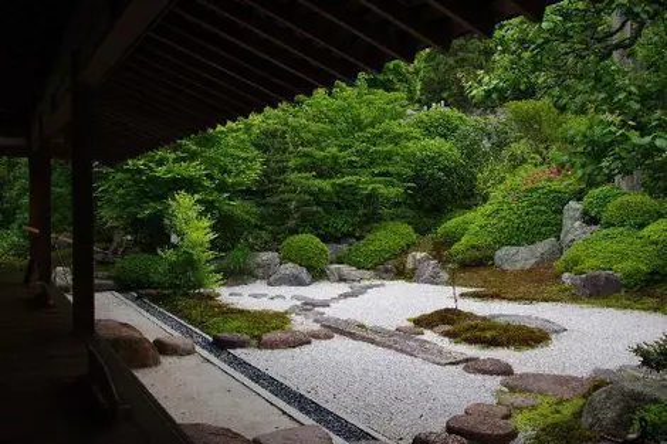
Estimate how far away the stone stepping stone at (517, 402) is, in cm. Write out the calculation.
Edges: (496, 401), (539, 401)
Actual size: about 39.3 cm
Size in pixels = 539 - 496 = 43 px
Focal length: about 620 px
Distance = focal length * actual size / size in pixels = 620 * 39.3 / 43 = 566.7 cm
